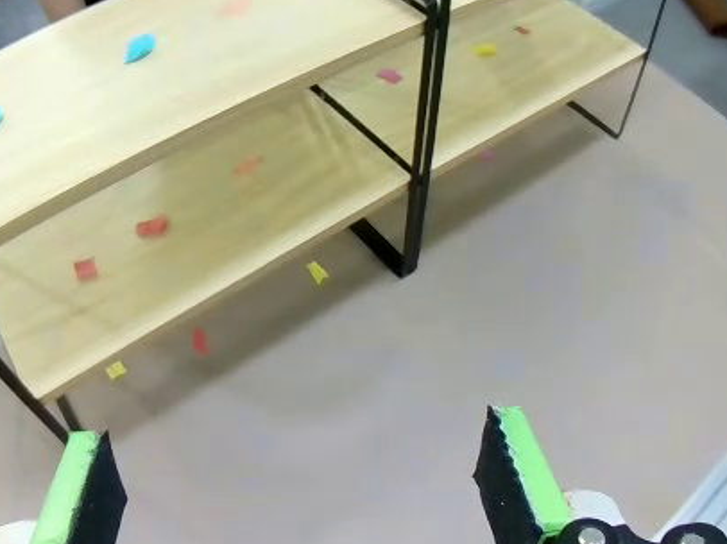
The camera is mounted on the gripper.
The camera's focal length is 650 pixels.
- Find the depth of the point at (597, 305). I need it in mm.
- 733 millimetres
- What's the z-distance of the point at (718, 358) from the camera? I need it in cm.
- 69 centimetres
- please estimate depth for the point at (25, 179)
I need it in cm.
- 37 centimetres
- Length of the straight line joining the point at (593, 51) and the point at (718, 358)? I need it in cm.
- 40 centimetres
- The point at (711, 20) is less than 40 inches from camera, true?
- No
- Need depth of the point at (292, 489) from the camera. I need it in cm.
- 60 centimetres
